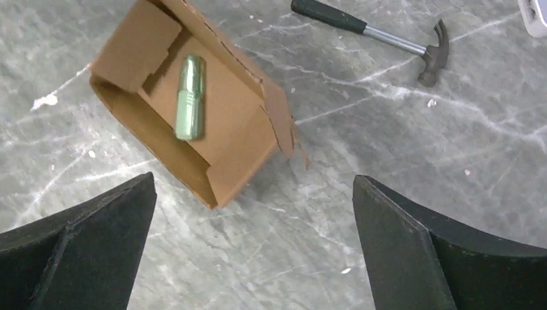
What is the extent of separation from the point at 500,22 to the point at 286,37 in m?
0.22

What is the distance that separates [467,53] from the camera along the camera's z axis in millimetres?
357

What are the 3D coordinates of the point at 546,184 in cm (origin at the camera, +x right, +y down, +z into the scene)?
(26.5, 2.8, 34.4)

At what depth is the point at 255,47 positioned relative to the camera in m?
0.37

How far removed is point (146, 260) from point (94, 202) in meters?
0.28

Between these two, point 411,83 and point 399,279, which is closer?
point 399,279

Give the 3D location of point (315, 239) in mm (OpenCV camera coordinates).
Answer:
(42, 83, 354)

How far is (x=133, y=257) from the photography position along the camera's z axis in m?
0.13

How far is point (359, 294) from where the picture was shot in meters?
0.35

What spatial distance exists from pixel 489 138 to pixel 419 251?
1.058 feet

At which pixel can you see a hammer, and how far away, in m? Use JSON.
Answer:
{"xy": [379, 31], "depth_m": 0.355}

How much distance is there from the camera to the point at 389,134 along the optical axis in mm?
356

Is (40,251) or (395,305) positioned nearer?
(40,251)

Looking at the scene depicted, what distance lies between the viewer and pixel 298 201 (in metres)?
0.36

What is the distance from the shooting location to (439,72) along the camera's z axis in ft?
1.17

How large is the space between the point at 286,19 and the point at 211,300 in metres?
0.30

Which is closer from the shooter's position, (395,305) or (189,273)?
(395,305)

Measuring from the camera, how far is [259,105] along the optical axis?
1.141ft
